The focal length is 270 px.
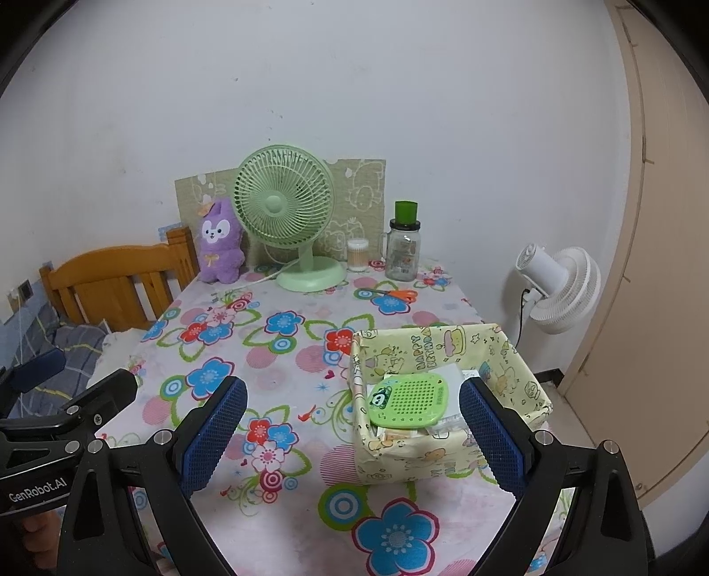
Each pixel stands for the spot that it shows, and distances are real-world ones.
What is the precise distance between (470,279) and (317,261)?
1.628ft

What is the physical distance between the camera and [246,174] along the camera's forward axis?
1.490 feet

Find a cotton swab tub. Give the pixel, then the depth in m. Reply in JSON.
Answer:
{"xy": [358, 255], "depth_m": 0.683}

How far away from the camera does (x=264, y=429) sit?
307 mm

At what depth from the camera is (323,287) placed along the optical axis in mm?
621

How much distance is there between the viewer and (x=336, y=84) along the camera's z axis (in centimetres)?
51.8

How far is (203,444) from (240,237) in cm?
67.0

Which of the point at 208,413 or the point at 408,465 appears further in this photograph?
the point at 408,465

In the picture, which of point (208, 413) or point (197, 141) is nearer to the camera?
point (208, 413)

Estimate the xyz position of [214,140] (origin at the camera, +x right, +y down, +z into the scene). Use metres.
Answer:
(-0.368, -0.434, 0.565)

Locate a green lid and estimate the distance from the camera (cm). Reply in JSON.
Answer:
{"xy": [406, 212], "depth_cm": 57.4}

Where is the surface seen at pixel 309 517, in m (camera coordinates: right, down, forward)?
(-0.044, 0.217, 0.212)

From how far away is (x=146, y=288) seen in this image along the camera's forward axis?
0.727m

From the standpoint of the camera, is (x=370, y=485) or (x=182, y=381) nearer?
(x=370, y=485)

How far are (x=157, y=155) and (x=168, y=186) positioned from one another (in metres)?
0.110

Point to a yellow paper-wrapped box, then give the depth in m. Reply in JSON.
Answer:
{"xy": [448, 461], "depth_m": 0.214}

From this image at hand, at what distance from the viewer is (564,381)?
43.45 inches

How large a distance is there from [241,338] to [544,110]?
104.3cm

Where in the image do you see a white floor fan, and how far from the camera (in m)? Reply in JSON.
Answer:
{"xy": [556, 288], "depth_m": 0.632}

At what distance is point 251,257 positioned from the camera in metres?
0.748

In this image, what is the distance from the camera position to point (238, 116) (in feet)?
1.769
